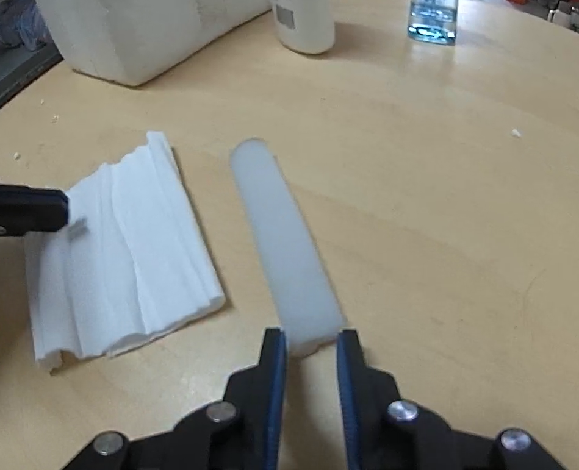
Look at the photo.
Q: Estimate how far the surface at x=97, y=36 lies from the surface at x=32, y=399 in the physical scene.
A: 25.5 cm
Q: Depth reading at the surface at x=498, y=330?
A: 12.5 cm
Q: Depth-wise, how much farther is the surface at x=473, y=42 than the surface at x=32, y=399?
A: 12.4 cm
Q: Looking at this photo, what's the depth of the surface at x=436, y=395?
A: 11.5 cm
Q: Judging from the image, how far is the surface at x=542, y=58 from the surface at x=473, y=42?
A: 6.4 cm
